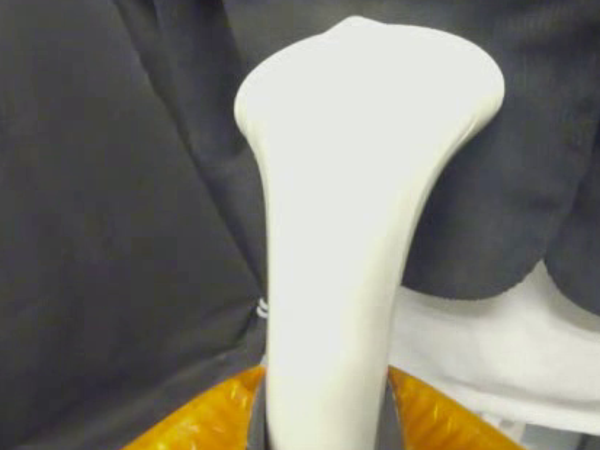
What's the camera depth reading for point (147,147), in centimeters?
88.6
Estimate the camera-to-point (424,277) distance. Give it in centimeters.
23.0
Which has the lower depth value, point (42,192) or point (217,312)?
point (42,192)
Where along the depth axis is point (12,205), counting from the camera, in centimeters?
75.3
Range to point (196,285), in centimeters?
117.8
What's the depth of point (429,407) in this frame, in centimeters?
11.2
